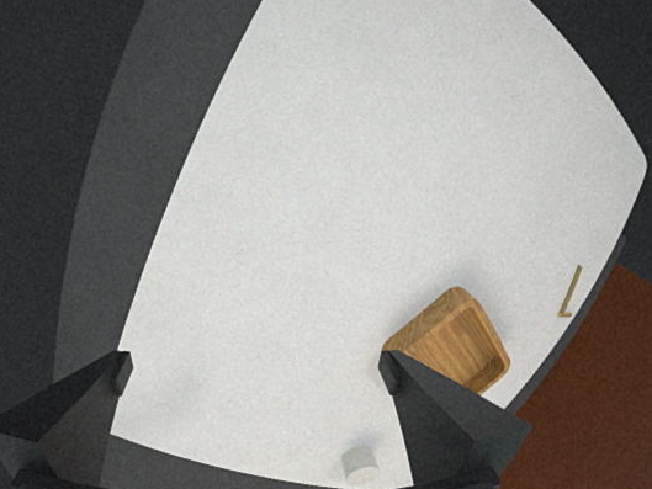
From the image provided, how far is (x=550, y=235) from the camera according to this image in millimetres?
292

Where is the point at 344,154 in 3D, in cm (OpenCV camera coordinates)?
(1.3, -5.7, 22.6)

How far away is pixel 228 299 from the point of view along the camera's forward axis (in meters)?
0.245

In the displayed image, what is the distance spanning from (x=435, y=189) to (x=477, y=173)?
38 millimetres

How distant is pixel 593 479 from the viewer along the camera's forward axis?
0.443 metres

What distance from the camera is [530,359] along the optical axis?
1.150 ft

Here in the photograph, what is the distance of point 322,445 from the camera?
32.5 cm

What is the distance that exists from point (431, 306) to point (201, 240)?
184 millimetres

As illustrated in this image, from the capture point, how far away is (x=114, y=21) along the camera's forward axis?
82.5 cm

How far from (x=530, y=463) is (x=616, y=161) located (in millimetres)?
624

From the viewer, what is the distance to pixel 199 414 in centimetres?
27.9

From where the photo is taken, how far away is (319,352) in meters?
0.279

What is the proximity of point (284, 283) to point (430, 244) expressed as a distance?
112mm

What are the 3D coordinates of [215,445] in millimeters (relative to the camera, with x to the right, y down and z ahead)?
(-100, 195, 298)

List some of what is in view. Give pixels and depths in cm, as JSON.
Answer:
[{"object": "cylinder", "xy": [360, 466], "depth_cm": 31.5}, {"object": "hex key", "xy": [568, 295], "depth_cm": 32.3}, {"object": "tray", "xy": [456, 341], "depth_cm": 30.4}]
